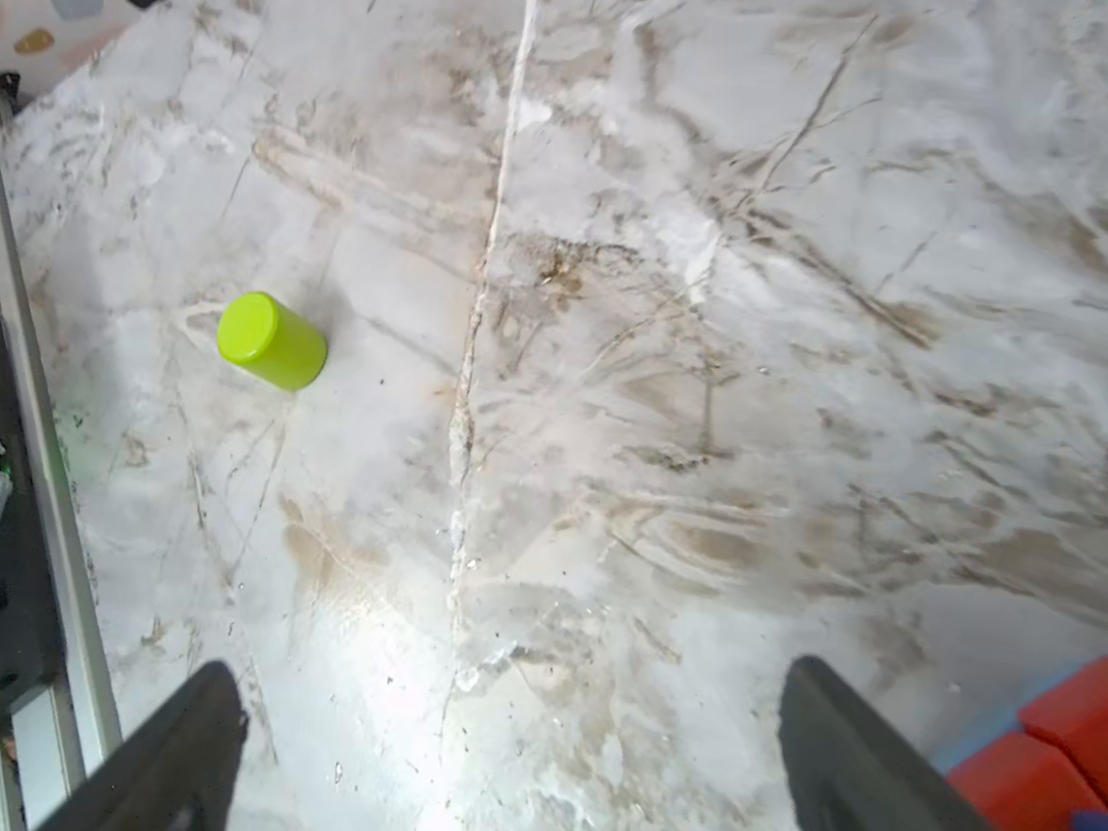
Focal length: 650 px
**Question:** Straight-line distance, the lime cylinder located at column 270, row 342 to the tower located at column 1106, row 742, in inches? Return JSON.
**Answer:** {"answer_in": 11}

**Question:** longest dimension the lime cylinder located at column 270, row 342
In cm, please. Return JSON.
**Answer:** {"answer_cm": 5}

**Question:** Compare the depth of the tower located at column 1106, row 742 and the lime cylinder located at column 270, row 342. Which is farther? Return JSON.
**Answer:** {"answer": "lime cylinder"}

